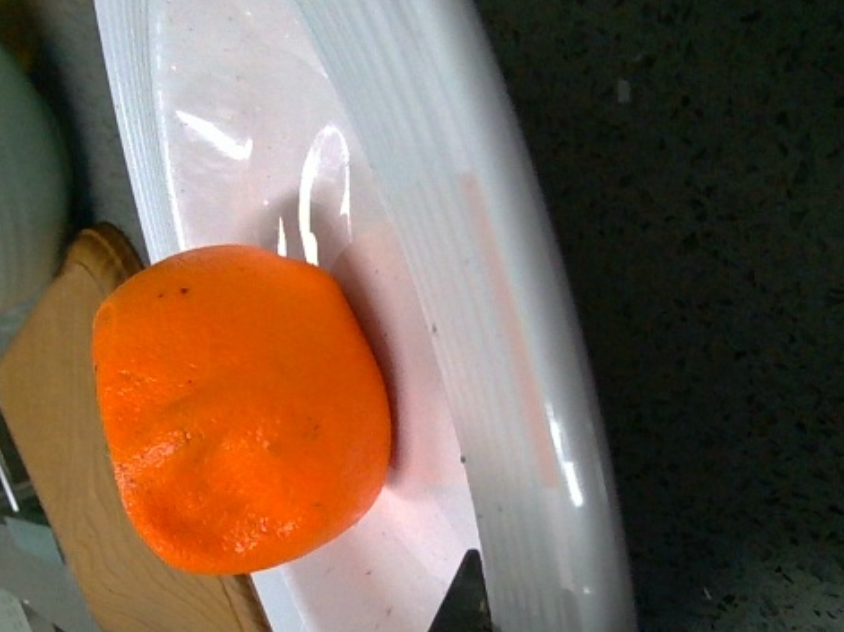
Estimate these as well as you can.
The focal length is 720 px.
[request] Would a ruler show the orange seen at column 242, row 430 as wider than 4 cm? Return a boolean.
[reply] True
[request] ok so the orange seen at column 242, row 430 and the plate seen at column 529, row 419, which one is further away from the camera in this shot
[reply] orange
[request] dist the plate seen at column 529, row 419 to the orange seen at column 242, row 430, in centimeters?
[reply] 9.2
